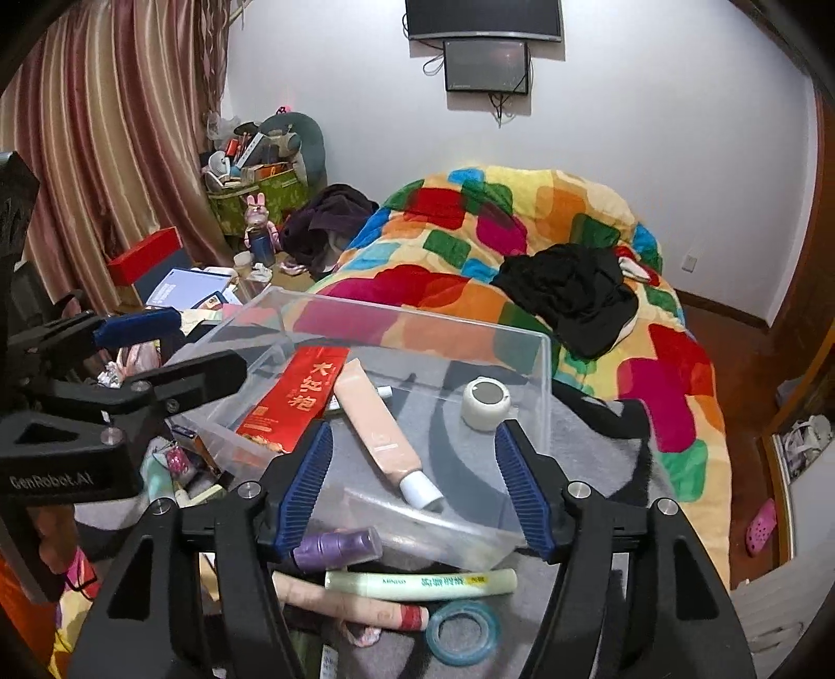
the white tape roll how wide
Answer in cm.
That'd be about 3.7 centimeters.
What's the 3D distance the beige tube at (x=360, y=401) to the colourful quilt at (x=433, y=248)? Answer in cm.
~52.0 centimeters
